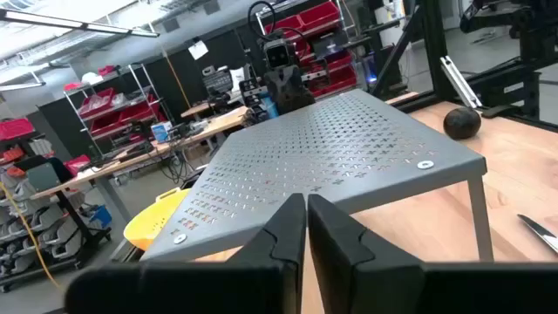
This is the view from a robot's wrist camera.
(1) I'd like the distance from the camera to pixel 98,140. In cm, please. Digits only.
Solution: 473
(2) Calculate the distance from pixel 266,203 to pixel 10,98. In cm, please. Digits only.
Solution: 635
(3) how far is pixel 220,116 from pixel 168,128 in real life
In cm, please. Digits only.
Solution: 46
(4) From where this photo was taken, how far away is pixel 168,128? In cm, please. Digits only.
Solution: 225
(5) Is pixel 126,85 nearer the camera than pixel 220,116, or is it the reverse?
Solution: pixel 220,116
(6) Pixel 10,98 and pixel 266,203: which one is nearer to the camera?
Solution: pixel 266,203
